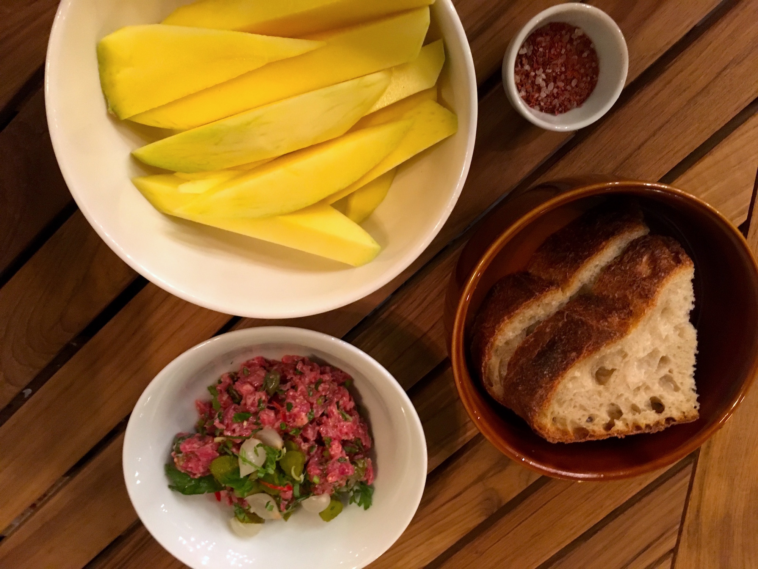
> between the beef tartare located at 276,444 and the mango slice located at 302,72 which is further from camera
The beef tartare
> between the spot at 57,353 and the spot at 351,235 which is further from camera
The spot at 57,353
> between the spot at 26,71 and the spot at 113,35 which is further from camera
The spot at 26,71
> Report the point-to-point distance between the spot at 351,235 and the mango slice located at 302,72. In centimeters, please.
6.4 cm
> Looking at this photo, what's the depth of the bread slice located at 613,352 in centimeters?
30.7 cm
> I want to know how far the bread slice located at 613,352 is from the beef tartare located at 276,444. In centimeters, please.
15.7 cm
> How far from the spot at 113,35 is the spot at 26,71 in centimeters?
8.2 cm
